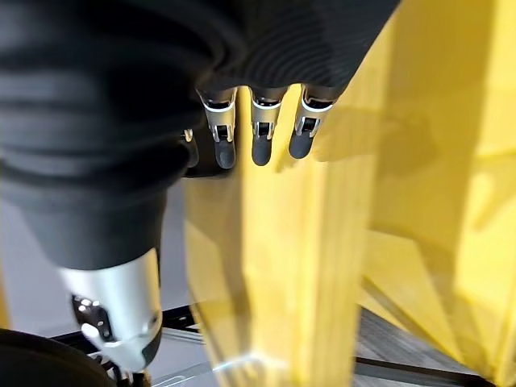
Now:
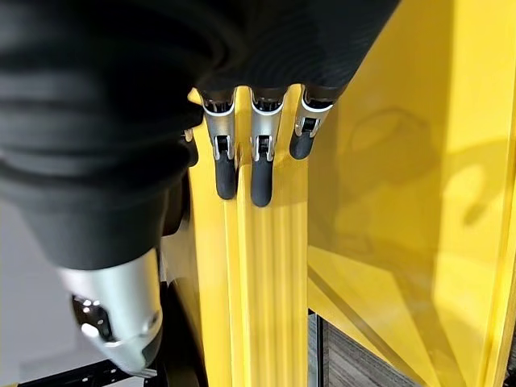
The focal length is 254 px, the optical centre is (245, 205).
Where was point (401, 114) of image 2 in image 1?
[435, 84]
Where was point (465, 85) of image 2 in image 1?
[501, 54]
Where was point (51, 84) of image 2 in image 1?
on the gripper
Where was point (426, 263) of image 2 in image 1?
[451, 230]
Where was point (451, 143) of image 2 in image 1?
[484, 111]
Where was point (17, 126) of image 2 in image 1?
on the gripper
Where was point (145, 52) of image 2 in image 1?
on the gripper
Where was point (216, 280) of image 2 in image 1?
[271, 223]
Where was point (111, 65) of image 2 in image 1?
on the gripper
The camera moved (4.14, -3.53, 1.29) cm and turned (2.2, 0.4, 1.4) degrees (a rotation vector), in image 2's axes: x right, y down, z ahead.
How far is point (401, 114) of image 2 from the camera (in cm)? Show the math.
Same point in image 1: (435, 84)
Lens distortion: small
With the camera's turn undone = (435, 84) rotated by (-2.2, -0.4, -1.4) degrees = (426, 92)
Disparity in x = 426 - 401 = 25 px
Pixels from centre = 426 - 245 = 181 px
Depth = (focal length * move right - pixels from centre * move ahead) / disparity = (254 * 4.14 - 181 * 1.29) / 25 = (1051.56 - 233.49) / 25 = 818.07 / 25 = 32.7 cm
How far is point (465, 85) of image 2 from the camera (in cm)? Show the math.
Same point in image 1: (501, 54)
Lens distortion: too large to triangulate
Estimated depth ~ 26.2 cm
